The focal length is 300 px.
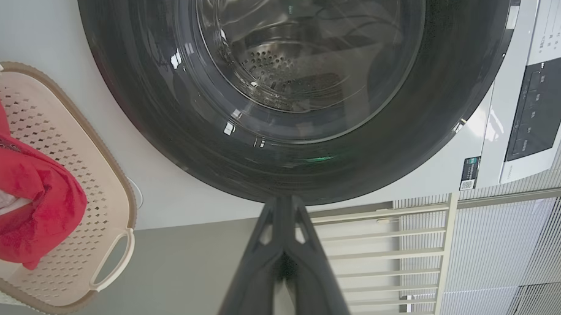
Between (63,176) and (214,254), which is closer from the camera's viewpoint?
(63,176)

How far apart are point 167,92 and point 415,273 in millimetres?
1879

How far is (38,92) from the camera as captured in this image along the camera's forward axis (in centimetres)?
39.9

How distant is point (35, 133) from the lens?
0.448 metres

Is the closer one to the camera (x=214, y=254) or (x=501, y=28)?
(x=501, y=28)

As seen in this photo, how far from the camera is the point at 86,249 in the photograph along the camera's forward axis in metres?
0.503

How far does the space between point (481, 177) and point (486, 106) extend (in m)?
0.112

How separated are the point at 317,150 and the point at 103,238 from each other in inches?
15.94

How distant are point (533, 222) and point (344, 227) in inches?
43.42

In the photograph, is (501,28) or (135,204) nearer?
(501,28)

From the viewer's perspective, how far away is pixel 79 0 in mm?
360

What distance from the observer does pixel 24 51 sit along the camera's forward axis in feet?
1.467

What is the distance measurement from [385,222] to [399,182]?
4.382ft

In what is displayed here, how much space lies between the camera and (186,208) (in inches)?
21.26

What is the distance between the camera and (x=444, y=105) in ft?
1.245

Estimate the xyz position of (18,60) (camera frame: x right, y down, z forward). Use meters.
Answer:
(-0.398, -0.148, 0.454)

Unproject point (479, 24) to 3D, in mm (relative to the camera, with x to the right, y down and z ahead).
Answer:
(218, -146, 328)

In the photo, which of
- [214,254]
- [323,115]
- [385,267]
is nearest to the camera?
[323,115]

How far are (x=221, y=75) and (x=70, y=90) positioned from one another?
23.7cm

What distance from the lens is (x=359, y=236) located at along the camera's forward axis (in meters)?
1.739

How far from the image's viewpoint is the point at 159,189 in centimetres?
52.9

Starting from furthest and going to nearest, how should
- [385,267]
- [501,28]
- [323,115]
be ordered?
[385,267] → [323,115] → [501,28]

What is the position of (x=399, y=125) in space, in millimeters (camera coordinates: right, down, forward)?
(169, -44, 423)
